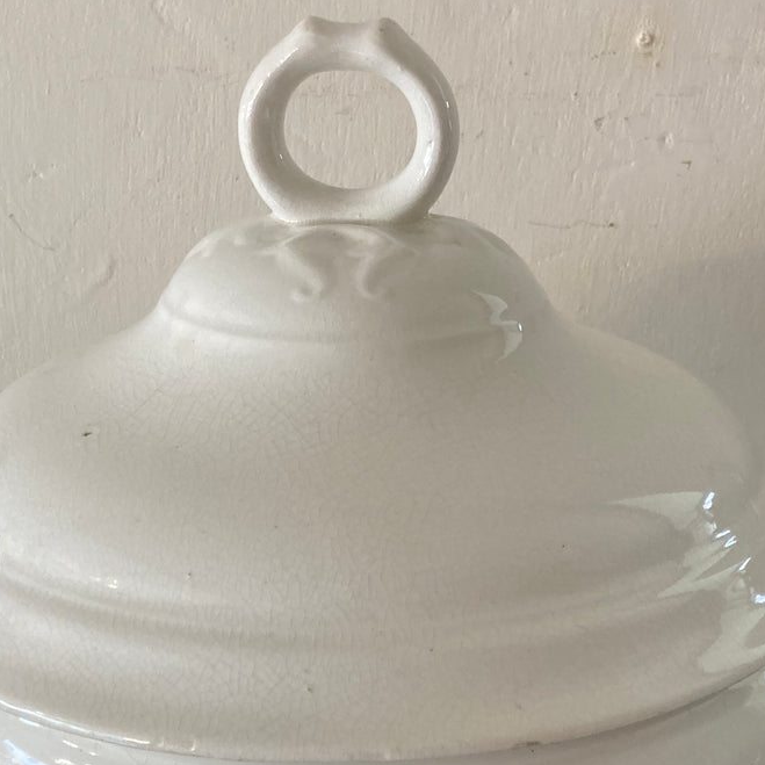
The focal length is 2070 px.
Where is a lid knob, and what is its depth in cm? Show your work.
Pixel: (373, 59)
Opposite edges: (238, 118), (459, 127)
Apparent size = √((459 - 238)² + (127 - 118)²) = 221 px
Actual size ≈ 6.3 cm
Distance from the camera = focal length × actual size / apparent size = 2070 × 6.3 / 221 = 59.0 cm
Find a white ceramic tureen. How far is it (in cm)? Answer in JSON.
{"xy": [367, 636], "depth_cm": 51.6}
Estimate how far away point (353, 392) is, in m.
0.555
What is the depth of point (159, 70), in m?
0.785
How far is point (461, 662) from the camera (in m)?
0.516
